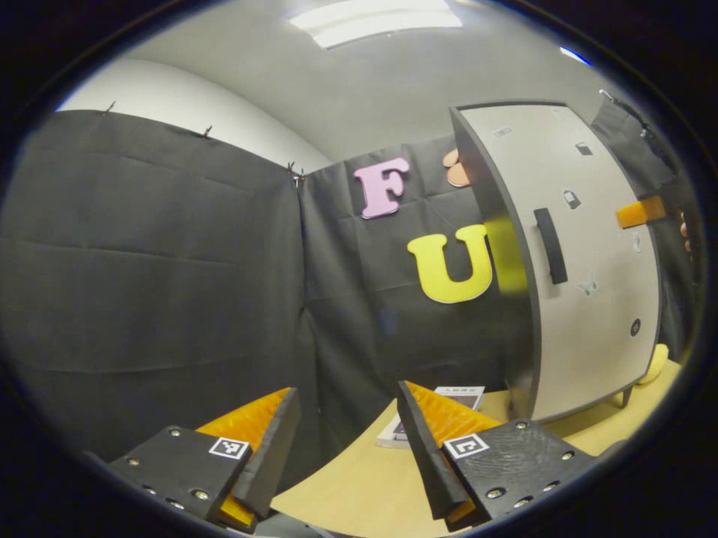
- Compute the norm of the vector from the point at [422, 169] to the point at [527, 365]. [inches] Reply in plain English.
- 42.7 inches or so.
- How far away from the viewer does the point at [527, 365] sit? [inches] Reply in plain English.
- About 14.3 inches from the camera.
- whats closer to the camera the point at [142, 228] or the point at [422, 169]
Reply in plain English.
- The point at [142, 228] is nearer the lens.
- What depth does the camera see the point at [339, 443] at? [inches] Reply in plain English.
- Its depth is about 40.0 inches.
- Tell me the distance from the camera to the point at [304, 250]. [inches] Reply in plain English.
- Around 47.0 inches.
- How much distance lies between the point at [334, 251] and the point at [304, 250], point to point? [inches] Reply in plain English.
- roughly 6.3 inches
- The point at [250, 359] further away than the point at [334, 251]? (Y/N)
- N.
- What is the true 3D distance from the point at [250, 359] to the point at [142, 228]? [inches] Reply in plain English.
- About 25.7 inches.
